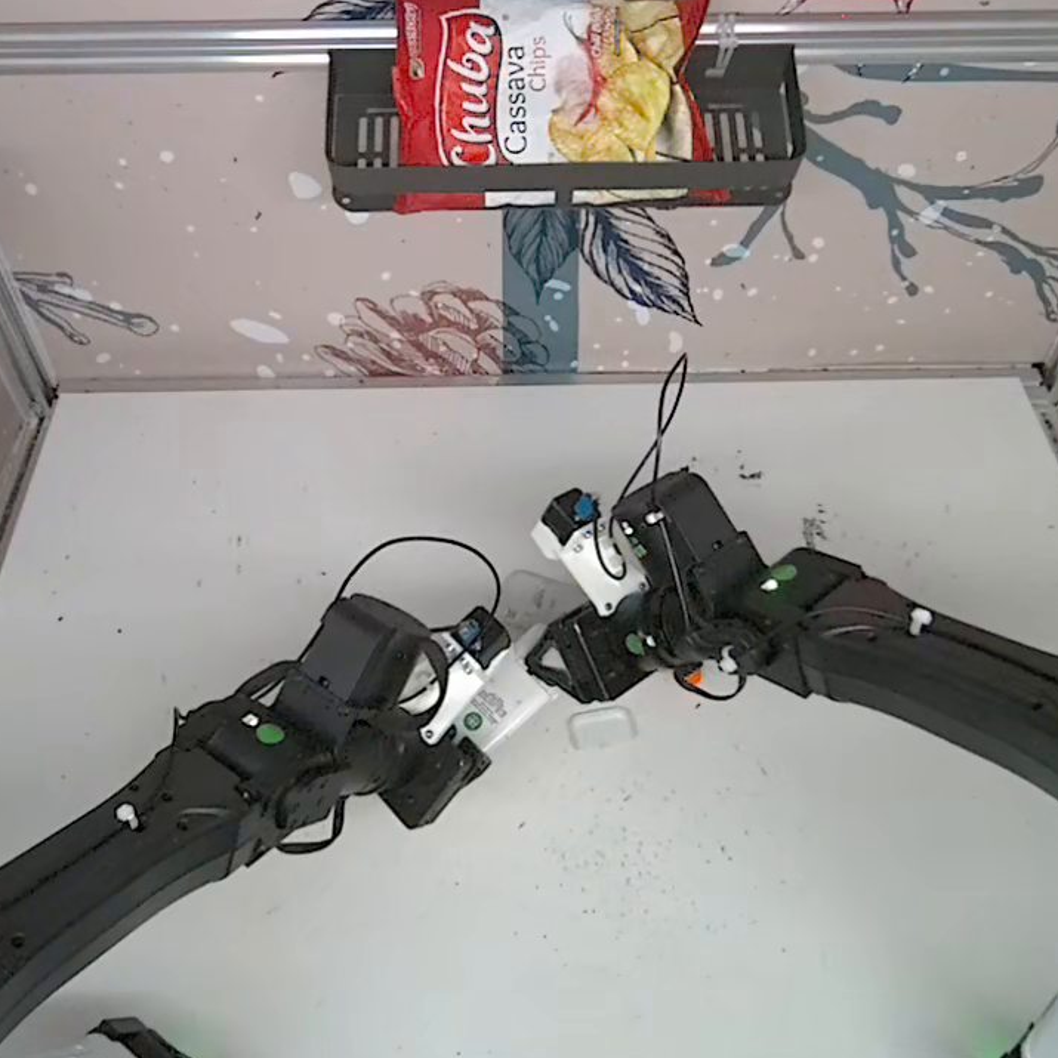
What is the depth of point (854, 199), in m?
1.108
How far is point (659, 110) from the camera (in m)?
0.878
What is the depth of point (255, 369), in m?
1.265
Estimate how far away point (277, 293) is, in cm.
119.1
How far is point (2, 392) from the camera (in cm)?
123.7
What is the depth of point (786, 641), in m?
0.618
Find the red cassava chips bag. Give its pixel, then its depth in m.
(487, 79), 0.885 m
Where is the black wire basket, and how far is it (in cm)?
(758, 120), 96.0 cm
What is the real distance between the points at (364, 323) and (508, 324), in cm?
16.4
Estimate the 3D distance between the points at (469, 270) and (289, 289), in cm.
20.0
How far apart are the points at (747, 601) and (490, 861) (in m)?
0.372
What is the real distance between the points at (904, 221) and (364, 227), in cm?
57.1
